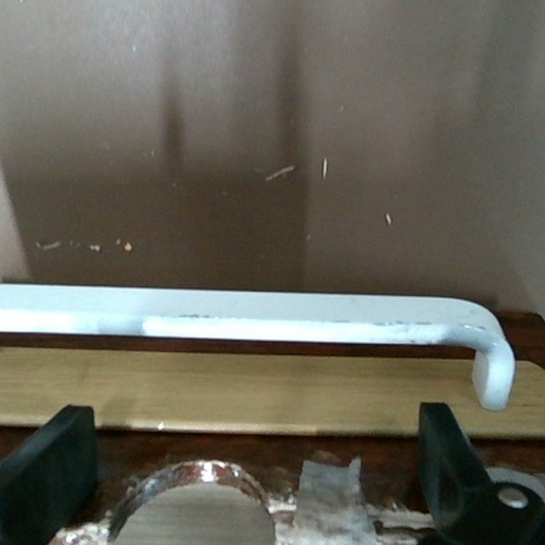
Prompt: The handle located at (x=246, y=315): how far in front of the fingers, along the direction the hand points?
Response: 22 mm

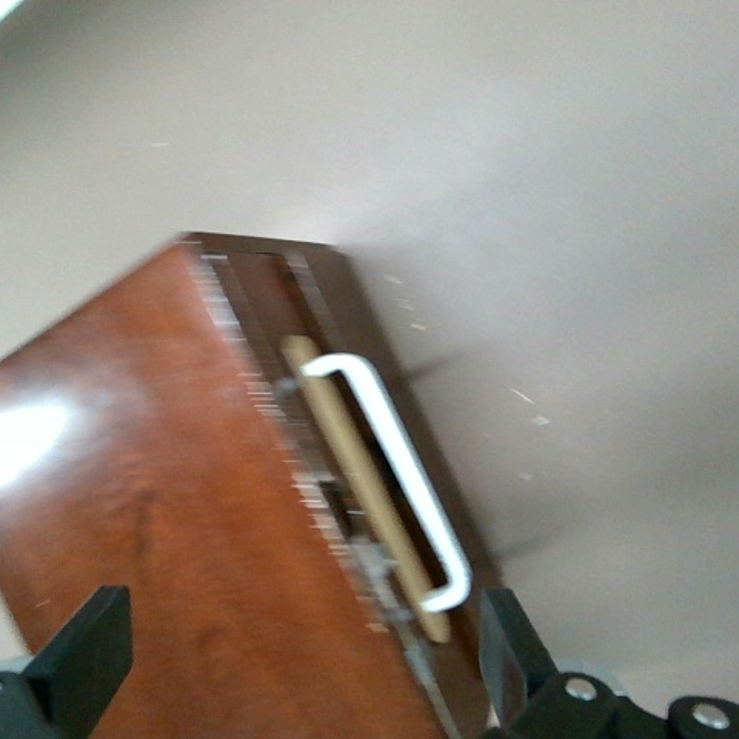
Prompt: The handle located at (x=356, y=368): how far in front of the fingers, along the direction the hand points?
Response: 188 mm

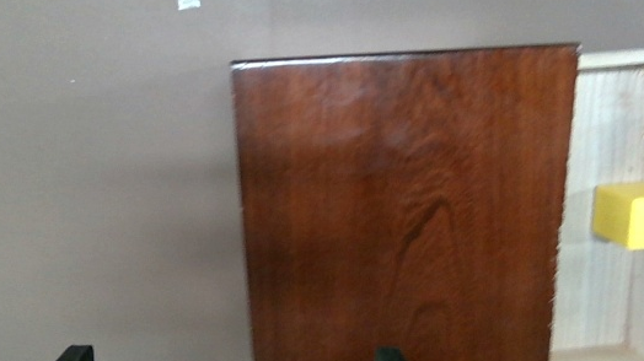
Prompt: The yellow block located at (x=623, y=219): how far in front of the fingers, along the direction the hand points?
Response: 272 mm

